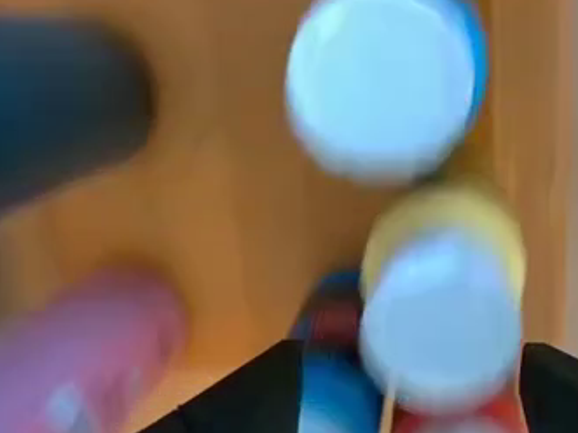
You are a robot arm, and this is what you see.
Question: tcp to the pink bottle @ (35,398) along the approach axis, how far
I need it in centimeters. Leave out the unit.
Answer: 3.1

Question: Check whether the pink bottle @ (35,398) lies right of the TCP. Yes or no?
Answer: no

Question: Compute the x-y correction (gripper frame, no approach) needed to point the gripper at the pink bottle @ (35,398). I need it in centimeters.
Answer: 9.5 to the left, then 2.8 down

